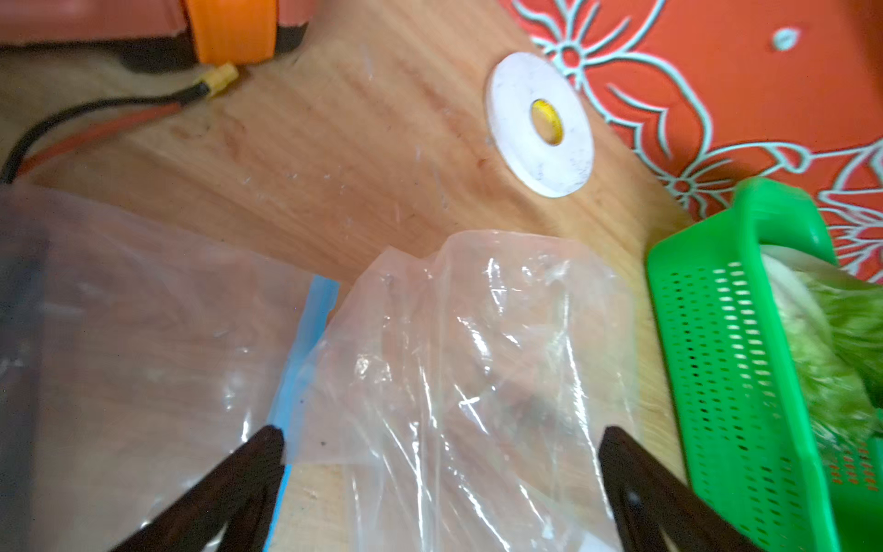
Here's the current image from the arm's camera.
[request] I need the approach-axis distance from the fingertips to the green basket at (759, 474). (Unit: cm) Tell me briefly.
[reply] Approx. 8.3 centimetres.
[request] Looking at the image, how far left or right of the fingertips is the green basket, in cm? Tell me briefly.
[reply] 24.3 centimetres to the right.
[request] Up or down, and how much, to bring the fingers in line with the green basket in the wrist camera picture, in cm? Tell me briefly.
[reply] Approximately 15.6 centimetres down.
